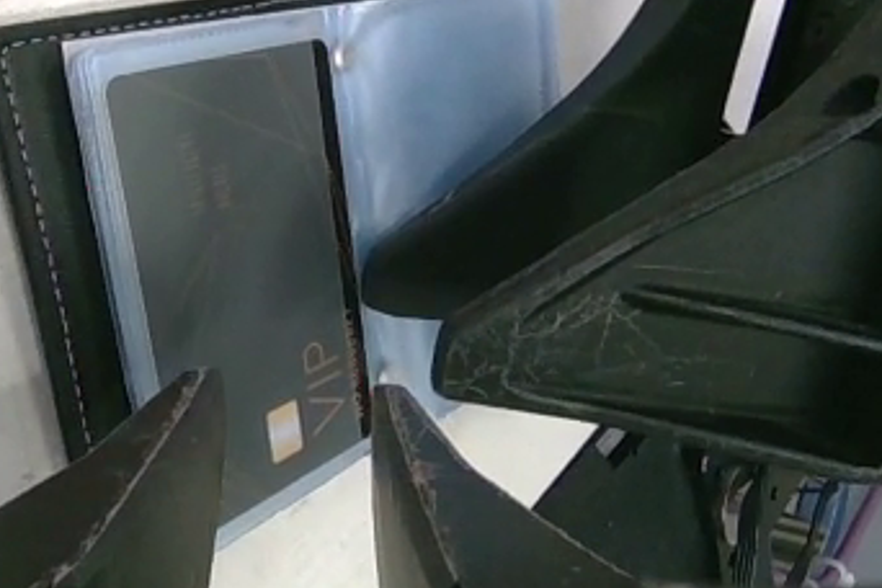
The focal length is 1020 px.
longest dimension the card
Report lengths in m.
0.085 m
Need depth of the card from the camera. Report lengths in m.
0.185 m
